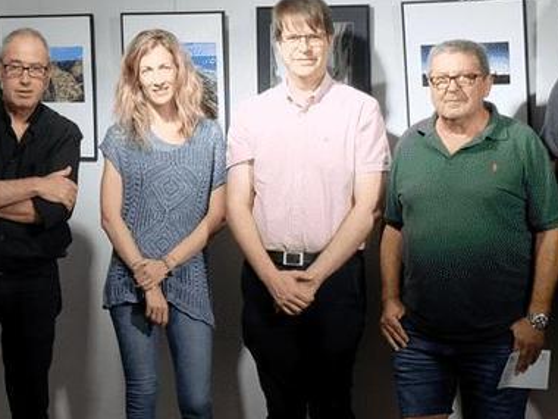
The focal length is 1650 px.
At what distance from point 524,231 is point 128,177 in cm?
136

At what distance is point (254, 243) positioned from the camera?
533 cm

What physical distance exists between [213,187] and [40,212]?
1.90 feet

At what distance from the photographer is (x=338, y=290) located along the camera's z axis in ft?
17.3

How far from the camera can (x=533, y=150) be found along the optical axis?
195 inches

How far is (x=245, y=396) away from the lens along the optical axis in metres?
5.90

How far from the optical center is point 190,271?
5.51 metres

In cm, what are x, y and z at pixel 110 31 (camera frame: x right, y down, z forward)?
(-62, -65, 613)

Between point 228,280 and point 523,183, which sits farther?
point 228,280

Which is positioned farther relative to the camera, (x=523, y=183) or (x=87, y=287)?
(x=87, y=287)

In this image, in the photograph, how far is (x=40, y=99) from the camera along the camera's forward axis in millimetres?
5585

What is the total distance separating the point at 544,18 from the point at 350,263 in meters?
1.01

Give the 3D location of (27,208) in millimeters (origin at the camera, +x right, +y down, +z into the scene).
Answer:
(-821, -5, 5376)

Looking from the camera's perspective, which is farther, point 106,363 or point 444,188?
point 106,363

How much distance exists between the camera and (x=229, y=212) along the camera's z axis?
5424 millimetres

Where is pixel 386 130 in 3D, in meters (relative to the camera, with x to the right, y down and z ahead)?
(0.36, -0.27, 5.64)

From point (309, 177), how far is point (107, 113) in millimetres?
1155

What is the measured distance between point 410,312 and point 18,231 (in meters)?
1.32

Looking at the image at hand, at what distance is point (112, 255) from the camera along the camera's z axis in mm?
5754

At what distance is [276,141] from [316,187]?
208 mm

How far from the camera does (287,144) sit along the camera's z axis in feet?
17.5
